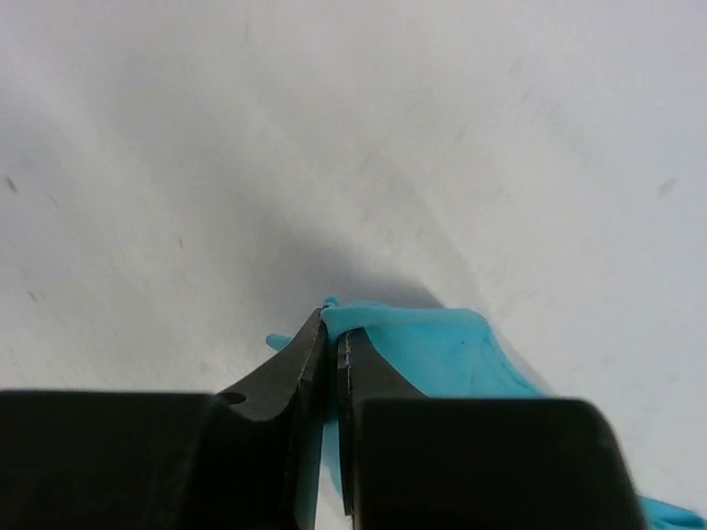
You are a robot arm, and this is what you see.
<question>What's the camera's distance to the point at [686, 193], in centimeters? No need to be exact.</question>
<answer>27 cm</answer>
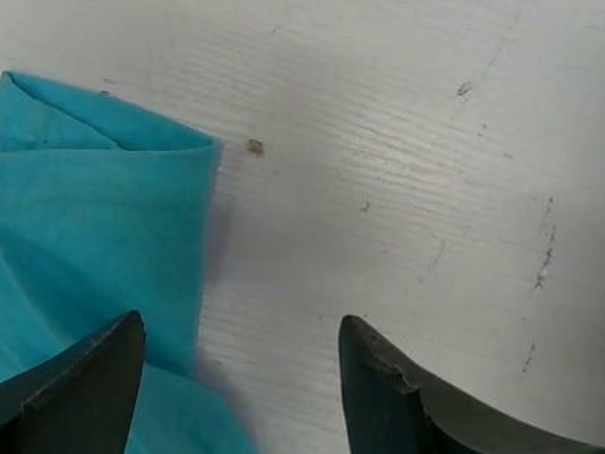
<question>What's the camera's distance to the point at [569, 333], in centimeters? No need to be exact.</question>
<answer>21 cm</answer>
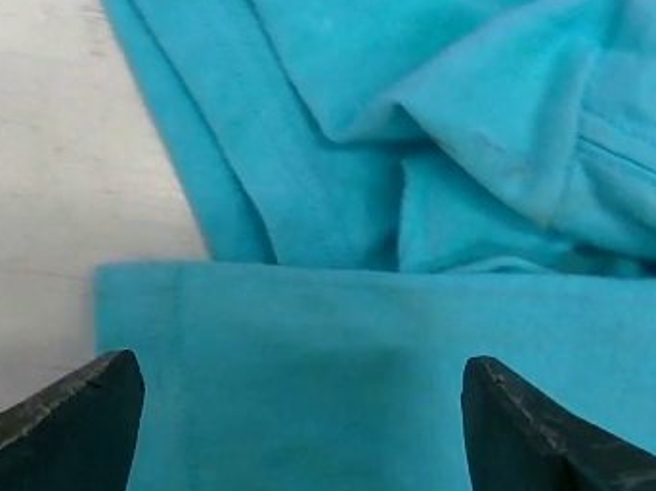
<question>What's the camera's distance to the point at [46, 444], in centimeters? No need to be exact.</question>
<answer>10 cm</answer>
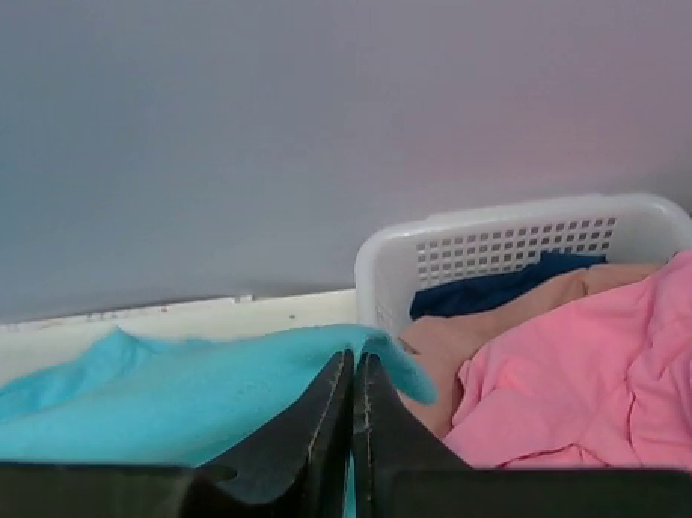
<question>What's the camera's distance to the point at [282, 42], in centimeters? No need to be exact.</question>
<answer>34 cm</answer>
